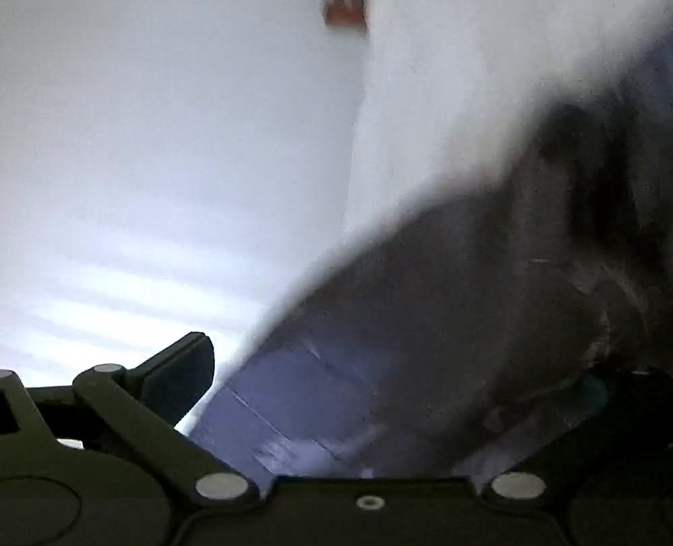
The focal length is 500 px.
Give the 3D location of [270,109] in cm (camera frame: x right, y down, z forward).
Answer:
(-20.6, -49.3, 145.7)

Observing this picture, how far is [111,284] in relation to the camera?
1.366 meters

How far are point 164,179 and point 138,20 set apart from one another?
557mm

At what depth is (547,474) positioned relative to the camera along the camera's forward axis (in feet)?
0.197

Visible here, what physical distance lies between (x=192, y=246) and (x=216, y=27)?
70.2 cm

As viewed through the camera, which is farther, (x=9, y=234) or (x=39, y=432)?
(x=9, y=234)

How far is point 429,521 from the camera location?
0.180 ft

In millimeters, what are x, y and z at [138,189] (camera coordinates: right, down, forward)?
(-586, -238, 1380)

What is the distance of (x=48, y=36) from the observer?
1344 mm

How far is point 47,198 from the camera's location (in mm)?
1338

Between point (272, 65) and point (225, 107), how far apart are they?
0.199 metres

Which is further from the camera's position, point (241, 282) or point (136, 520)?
point (241, 282)

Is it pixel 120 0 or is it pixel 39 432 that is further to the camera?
pixel 120 0

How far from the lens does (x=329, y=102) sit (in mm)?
1488

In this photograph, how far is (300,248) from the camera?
146.5cm

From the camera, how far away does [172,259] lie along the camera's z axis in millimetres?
1396

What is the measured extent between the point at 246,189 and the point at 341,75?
18.51 inches

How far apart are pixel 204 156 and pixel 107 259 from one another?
420mm

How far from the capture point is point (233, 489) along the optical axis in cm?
6.1

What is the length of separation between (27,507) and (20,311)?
158.4 centimetres

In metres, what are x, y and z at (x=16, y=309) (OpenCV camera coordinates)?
(-0.991, 0.128, 1.322)
